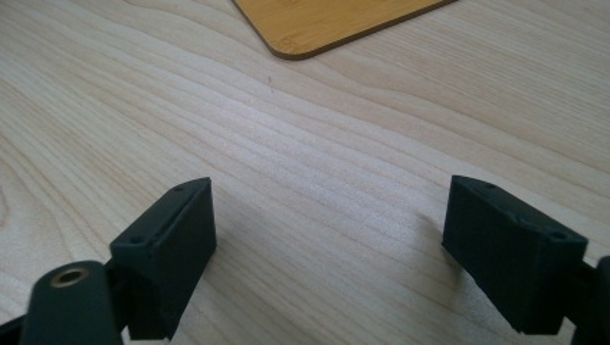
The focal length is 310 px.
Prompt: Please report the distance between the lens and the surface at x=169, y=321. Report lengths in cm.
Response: 6.4 cm

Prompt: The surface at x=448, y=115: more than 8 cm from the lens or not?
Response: yes

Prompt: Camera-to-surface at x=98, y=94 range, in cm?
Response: 13.2 cm

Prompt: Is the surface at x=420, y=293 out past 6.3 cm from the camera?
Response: yes

